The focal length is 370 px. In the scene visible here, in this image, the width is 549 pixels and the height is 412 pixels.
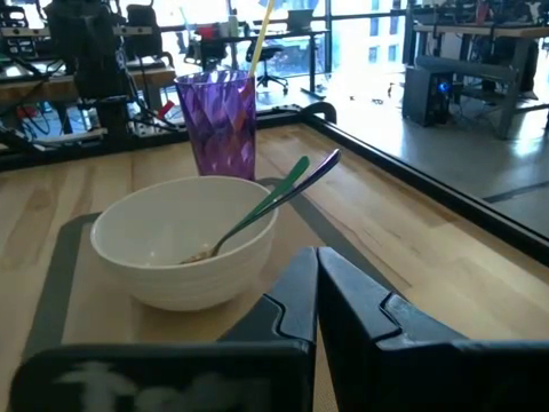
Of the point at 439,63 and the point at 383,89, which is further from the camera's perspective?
the point at 383,89

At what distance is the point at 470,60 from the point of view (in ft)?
10.80

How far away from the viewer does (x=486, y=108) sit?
335.8cm

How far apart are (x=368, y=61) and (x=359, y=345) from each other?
5035 mm

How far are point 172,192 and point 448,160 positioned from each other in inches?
103.83

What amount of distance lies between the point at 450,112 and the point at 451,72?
37.0 centimetres

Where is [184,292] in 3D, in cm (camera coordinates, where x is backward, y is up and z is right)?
(-25.8, -5.9, -6.2)

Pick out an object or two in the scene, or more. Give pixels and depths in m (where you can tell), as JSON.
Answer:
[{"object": "green utensil", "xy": [292, 179], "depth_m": 0.301}, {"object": "blue fork", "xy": [318, 169]}]

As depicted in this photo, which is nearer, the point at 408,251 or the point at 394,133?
the point at 408,251

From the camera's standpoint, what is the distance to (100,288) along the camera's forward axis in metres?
0.35

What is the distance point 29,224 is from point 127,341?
0.888ft

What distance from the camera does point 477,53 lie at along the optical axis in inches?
126.16

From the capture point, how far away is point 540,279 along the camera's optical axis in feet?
1.03

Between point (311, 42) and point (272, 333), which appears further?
point (311, 42)

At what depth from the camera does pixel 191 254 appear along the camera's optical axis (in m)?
0.36

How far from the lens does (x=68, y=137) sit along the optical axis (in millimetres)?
727

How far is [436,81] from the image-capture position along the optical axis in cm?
314.3

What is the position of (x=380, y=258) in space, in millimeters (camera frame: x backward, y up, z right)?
(-359, -51, 103)
